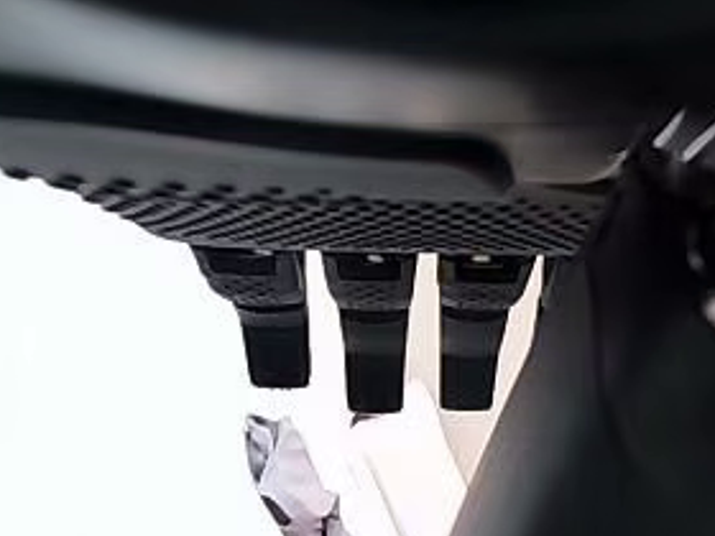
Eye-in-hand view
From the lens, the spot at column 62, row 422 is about 0.59 m away.
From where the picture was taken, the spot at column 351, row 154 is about 0.07 m away.
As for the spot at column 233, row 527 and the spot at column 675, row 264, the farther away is the spot at column 233, row 527.
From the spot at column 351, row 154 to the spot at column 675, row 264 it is 0.03 m.
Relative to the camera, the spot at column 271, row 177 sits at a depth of 0.07 m.
